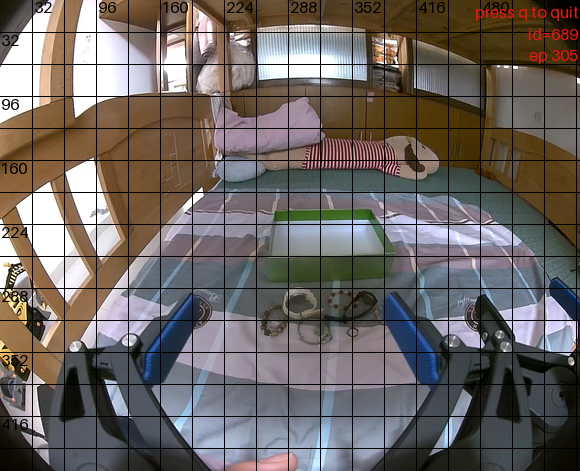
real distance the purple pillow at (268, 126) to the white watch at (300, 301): 34 inches
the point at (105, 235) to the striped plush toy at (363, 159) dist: 46 inches
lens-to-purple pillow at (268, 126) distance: 39 inches
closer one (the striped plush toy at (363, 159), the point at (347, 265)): The point at (347, 265)
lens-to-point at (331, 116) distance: 48 inches
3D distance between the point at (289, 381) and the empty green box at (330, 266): 10 inches
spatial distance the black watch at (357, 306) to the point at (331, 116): 47 inches
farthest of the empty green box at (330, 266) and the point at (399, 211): The point at (399, 211)
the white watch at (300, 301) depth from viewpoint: 17 inches
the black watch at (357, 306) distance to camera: 16 inches
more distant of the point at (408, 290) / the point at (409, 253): The point at (409, 253)
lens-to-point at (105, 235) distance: 17 inches
